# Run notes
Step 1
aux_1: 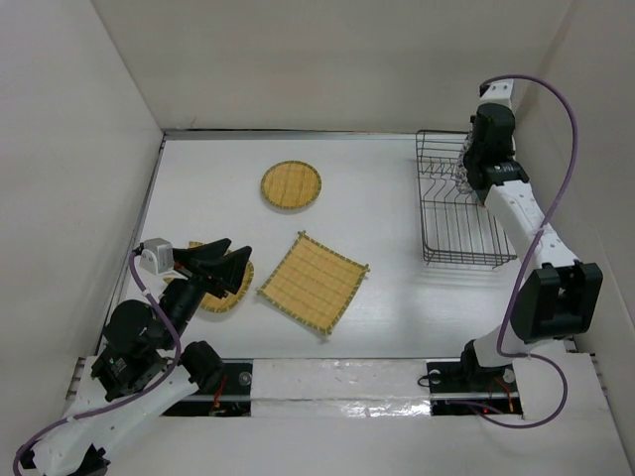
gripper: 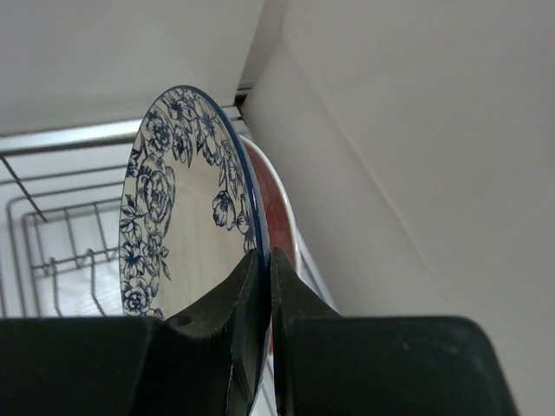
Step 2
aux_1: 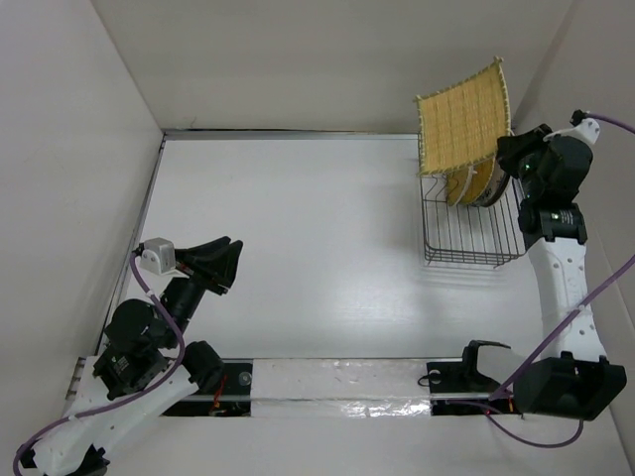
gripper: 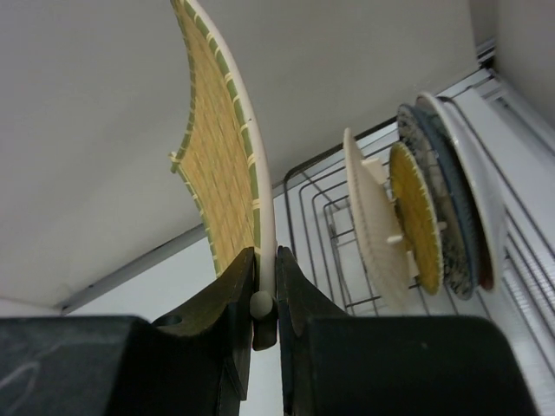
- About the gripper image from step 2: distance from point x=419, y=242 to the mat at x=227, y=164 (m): 0.237
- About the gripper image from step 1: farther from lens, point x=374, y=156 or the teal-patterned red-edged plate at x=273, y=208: point x=374, y=156
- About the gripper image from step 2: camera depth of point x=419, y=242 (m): 0.352
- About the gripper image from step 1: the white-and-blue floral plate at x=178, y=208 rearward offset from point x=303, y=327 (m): 0.185
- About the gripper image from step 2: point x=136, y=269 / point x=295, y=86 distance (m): 0.558
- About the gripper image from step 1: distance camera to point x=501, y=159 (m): 0.271
